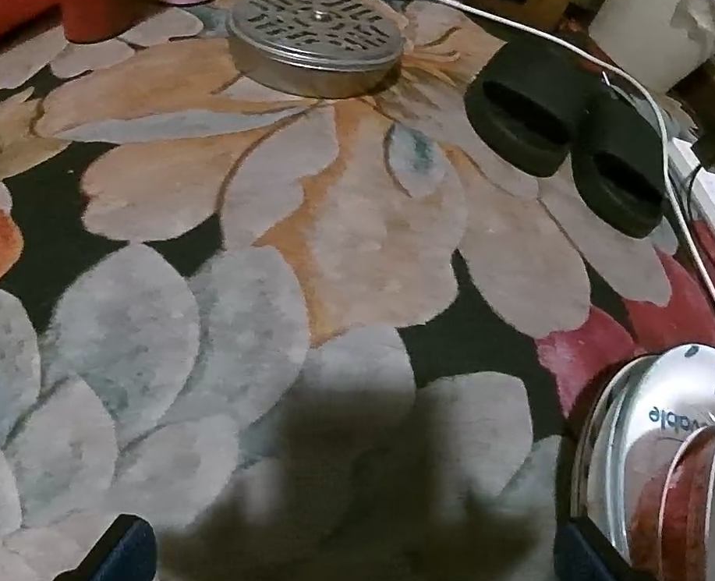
How far is the surface at [437, 252] from me, looking through this camera in inches? Format: JSON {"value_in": 11.6}
is the surface at [217, 94] closer than 6.3 in to the camera
Format: JSON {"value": false}
For my depth test, please say which of the surface at [344, 37] and the surface at [228, 492] is the farther object. Format: JSON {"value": "surface at [344, 37]"}
From this vantage point, how far off is the surface at [509, 540] in inches? Format: JSON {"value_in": 8.5}
Which sits closer to the camera, the surface at [521, 1] or the surface at [235, 76], in this frame? Format: JSON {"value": "surface at [235, 76]"}
